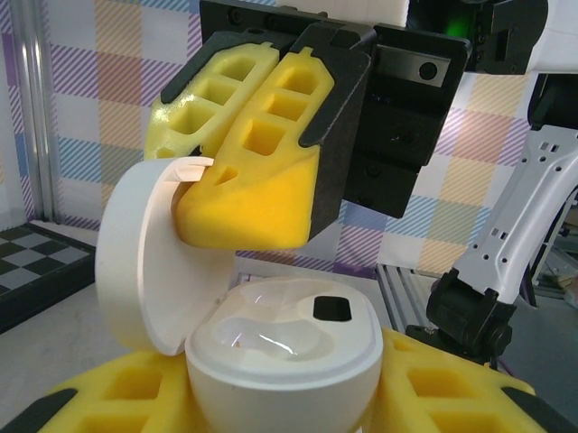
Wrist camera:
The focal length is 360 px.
(1) Please tell me the depth of the charging case near 284,361 as seen from the camera.
A) 1.6 centimeters
B) 3.0 centimeters
C) 5.9 centimeters
D) 11.3 centimeters
Solution: C
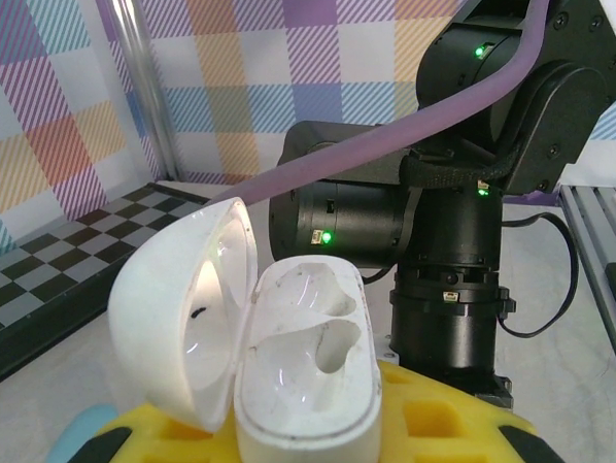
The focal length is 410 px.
(2) Please tell me the depth of the charging case near 306,395 as seen from the camera.
A) 3.9 centimeters
B) 2.7 centimeters
C) 7.6 centimeters
D) 5.4 centimeters
Solution: D
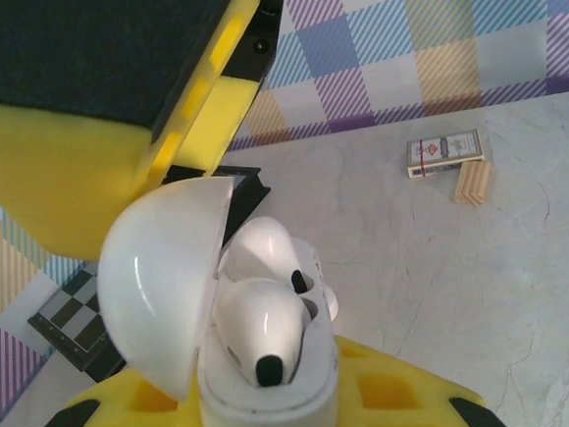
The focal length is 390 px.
(3) Please tell me the depth of the charging case near 267,408 as seen from the camera.
A) 6.9 centimeters
B) 4.6 centimeters
C) 3.0 centimeters
D) 10.4 centimeters
Solution: B
